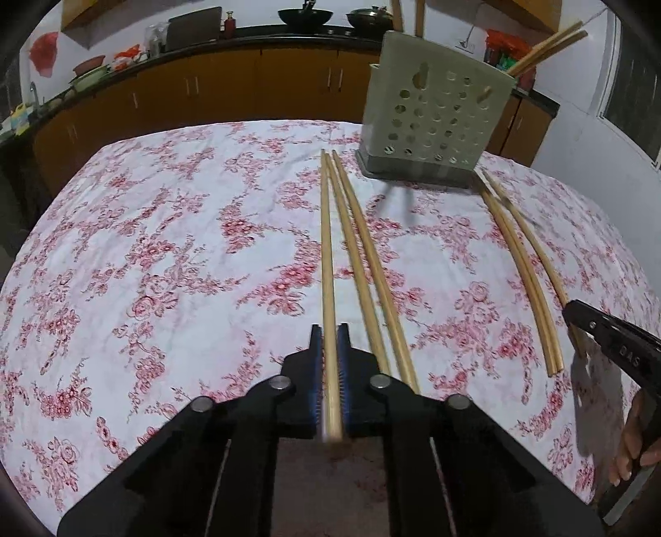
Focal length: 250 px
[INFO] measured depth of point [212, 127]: 29.9 cm
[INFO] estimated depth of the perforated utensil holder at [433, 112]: 18.0 cm
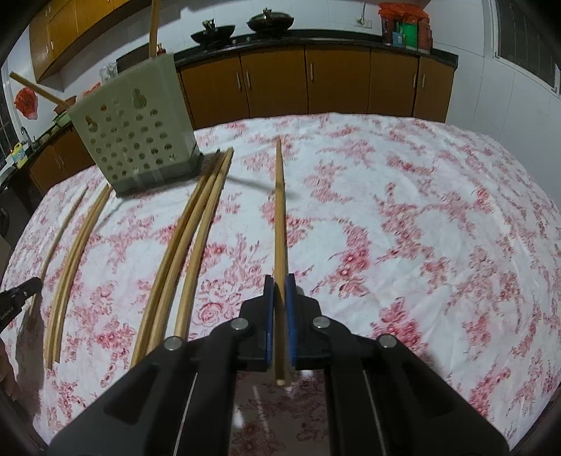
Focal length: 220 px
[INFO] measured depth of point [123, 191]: 22.8 cm
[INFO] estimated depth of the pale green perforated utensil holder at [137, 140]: 18.0 cm
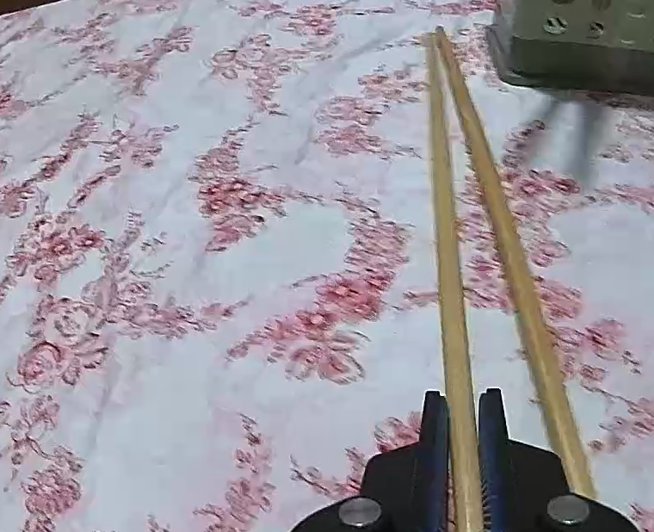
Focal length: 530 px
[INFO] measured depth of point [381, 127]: 20.4 cm
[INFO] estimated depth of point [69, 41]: 29.5 cm
